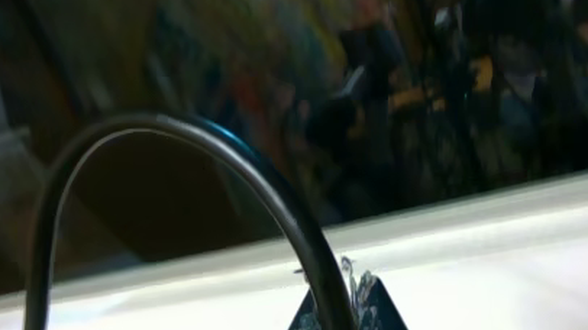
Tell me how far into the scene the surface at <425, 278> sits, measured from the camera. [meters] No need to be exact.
It's 0.40 meters away.

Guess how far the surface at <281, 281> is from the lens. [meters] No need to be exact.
0.47 meters from the camera.

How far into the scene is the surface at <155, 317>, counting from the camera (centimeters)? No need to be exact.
It's about 57 centimeters away.

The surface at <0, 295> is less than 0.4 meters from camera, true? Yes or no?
No.

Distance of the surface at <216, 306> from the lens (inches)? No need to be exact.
Maybe 21 inches.

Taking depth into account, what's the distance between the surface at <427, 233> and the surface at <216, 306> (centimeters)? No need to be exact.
My estimate is 25 centimeters.

